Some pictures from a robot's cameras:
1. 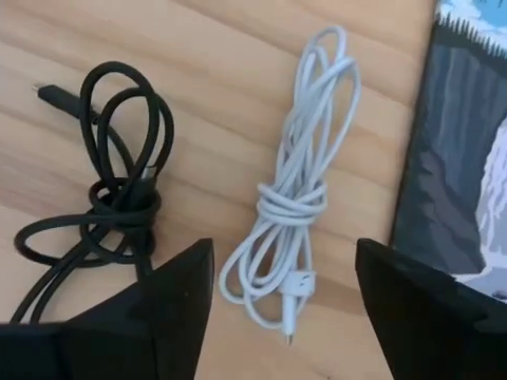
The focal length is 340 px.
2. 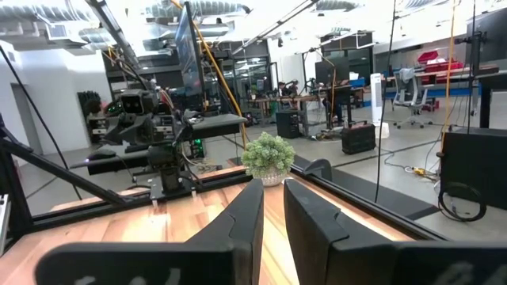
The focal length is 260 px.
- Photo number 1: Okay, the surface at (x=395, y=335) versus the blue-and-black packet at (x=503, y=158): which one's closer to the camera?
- the surface at (x=395, y=335)
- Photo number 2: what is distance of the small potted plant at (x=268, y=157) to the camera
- 66.7 cm
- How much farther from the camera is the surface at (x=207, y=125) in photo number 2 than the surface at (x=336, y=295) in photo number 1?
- 93.9 cm
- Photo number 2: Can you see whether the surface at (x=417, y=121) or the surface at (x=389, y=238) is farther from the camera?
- the surface at (x=417, y=121)
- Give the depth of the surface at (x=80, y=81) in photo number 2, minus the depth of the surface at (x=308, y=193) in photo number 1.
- 501.1 cm
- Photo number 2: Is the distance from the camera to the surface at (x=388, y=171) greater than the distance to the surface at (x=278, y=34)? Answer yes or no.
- no
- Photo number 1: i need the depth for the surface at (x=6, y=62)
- 20.6 cm
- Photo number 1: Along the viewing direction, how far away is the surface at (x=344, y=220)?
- 22.5 cm
